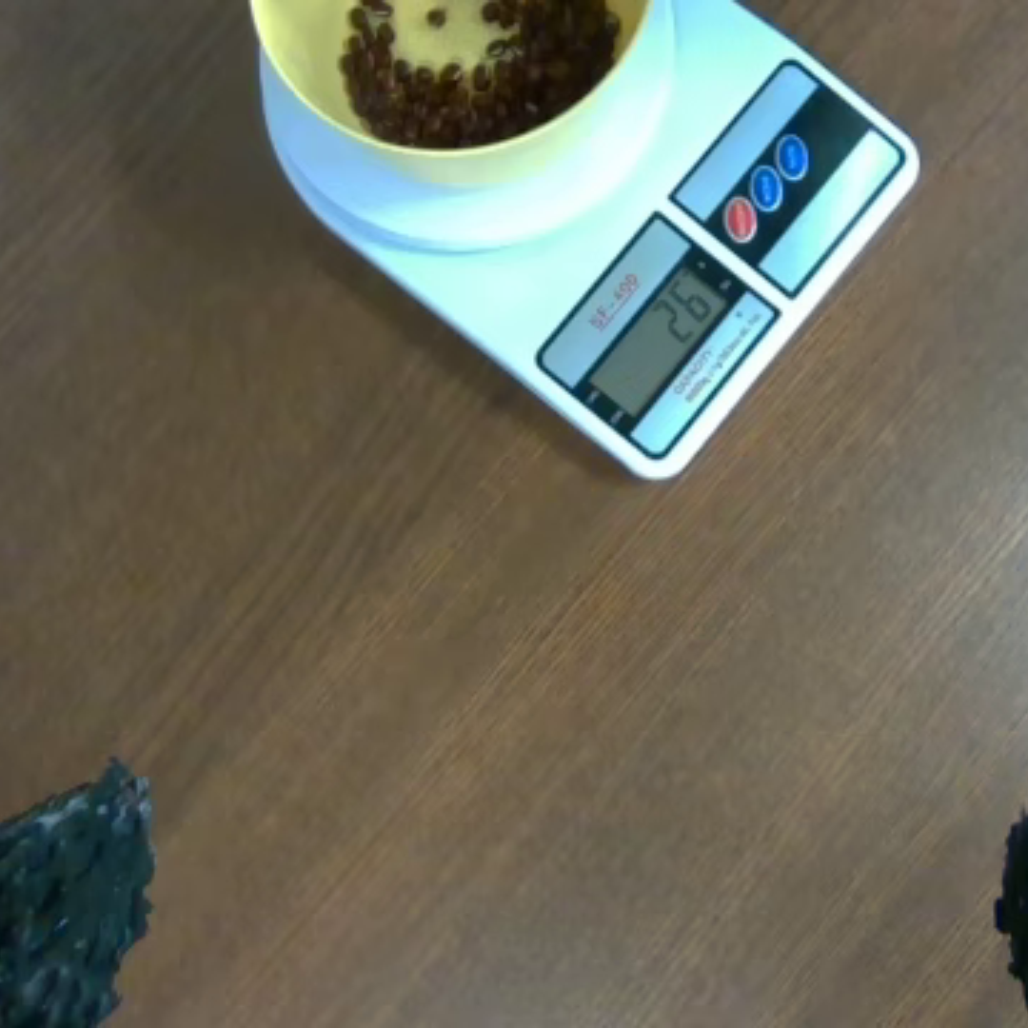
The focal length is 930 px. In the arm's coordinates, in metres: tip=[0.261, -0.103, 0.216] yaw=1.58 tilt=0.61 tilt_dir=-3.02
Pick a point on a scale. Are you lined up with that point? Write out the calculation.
Scale: pixel (632, 272)
Going straight down, the gripper lands at: (638, 713)
Error right in the picture ≈ -0.002 m
Error up in the picture ≈ 0.149 m
Picture right, in the arm's axes = (cos(yaw), sin(yaw)) = (cos(1.58), sin(1.58)) = (-0.009, 1.000)
Picture up, in the arm's axes = (-sin(yaw), cos(yaw)) = (-1.000, -0.009)
Move = error right × picture right + error up × picture up = -0.002 × (-0.009, 1.000) + 0.149 × (-1.000, -0.009) = (-0.149, -0.003) m
Target = tip + move = (0.261, -0.103) + (-0.149, -0.003) = (0.112, -0.106) m
Distance to move = √((-0.149)² + (-0.003)²) = 0.149 m
Lined up (within 0.02 m)? 0.149 ≥ 0.02, so no
